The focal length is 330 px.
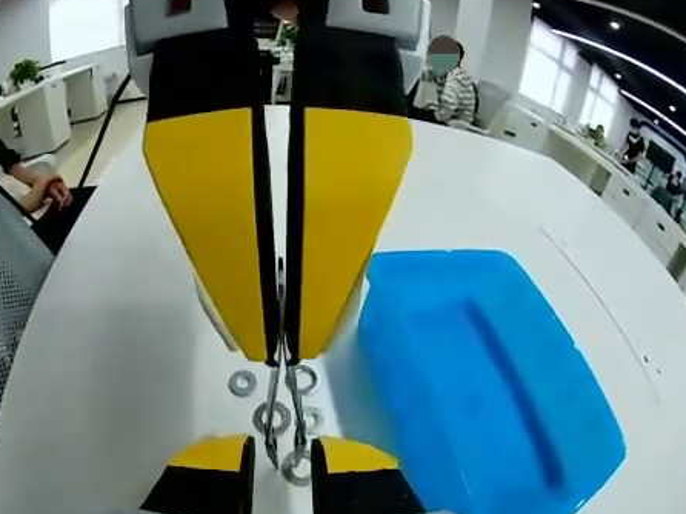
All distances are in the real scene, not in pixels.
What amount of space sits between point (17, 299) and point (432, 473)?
308 mm

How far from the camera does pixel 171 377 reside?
15.2 cm

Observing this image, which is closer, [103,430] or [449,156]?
[103,430]

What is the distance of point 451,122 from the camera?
6.294 feet

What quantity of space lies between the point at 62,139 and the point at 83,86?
2.913ft

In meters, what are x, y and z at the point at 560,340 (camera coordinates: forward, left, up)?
(0.169, -0.142, -0.047)

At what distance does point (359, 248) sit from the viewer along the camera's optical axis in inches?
2.29

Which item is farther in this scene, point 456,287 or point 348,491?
point 456,287

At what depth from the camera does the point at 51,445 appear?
95mm

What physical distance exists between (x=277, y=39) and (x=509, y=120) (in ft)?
10.645

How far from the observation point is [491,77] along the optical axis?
3.443 metres

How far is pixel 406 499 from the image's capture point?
6.4cm

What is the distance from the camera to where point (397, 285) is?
0.651 feet

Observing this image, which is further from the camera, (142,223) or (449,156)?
(449,156)

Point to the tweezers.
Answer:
(273, 405)

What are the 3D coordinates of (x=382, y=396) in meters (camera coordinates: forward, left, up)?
(0.170, -0.024, -0.077)

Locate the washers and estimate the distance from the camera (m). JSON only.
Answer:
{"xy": [242, 382], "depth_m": 0.161}

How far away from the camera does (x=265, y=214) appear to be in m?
0.056

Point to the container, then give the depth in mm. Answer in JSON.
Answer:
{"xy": [485, 379], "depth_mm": 192}

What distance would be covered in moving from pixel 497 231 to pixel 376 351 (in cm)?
26.5
